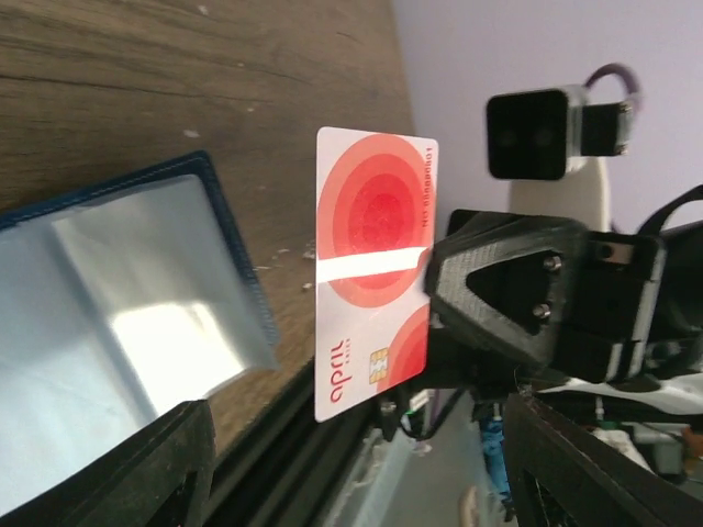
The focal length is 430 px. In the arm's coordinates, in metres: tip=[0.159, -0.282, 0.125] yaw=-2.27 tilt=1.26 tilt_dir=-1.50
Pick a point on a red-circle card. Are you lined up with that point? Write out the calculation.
Red-circle card: pixel (377, 178)
Where the gripper would land if it went straight down: (62, 417)
Gap right in the image ≈ 0.014 m
Gap up in the image ≈ 0.068 m
Image right, in the arm's axes = (cos(yaw), sin(yaw)) = (cos(-2.27), sin(-2.27)) = (-0.644, -0.765)
Image up, in the arm's axes = (-sin(yaw), cos(yaw)) = (0.765, -0.644)
Move = gap right × image right + gap up × image up = 0.014 × (-0.644, -0.765) + 0.068 × (0.765, -0.644) = (0.043, -0.055) m
New position = tip + move = (0.159, -0.282) + (0.043, -0.055) = (0.202, -0.337) m
Length of the move = √(0.043² + (-0.055)²) = 0.070 m
Lined up (within 0.02 m)? 0.070 ≥ 0.02, so no
